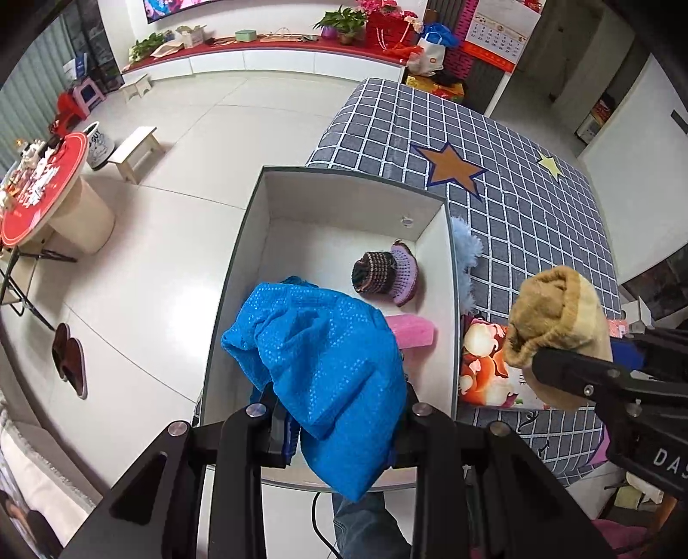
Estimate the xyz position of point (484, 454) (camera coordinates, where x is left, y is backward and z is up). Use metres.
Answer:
(-0.044, -0.058, -0.048)

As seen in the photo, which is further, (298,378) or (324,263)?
(324,263)

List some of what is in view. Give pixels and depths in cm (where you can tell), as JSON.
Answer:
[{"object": "white box", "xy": [445, 275], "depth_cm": 24.4}, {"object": "round red table", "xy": [63, 166]}, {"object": "blue cloth", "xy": [318, 366], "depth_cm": 7.8}, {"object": "grey checked bed cover", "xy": [516, 181], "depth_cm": 42.0}]

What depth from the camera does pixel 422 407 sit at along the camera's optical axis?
7.8 cm

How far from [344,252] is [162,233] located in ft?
3.205

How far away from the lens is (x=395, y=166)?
38.7 centimetres

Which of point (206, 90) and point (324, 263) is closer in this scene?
point (324, 263)

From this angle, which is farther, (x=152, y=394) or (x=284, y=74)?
(x=284, y=74)

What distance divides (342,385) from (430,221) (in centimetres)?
27.1

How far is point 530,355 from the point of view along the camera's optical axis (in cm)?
9.6

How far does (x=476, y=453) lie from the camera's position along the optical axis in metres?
0.060

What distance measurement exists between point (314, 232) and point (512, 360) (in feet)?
0.883

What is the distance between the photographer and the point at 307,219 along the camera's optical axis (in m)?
0.321

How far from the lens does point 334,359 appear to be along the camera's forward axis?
7.8cm

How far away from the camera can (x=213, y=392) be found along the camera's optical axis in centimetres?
18.0

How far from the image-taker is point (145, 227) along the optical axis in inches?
36.28

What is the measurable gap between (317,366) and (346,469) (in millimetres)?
34

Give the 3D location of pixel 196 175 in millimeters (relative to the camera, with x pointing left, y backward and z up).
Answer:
(661, -1027, 552)
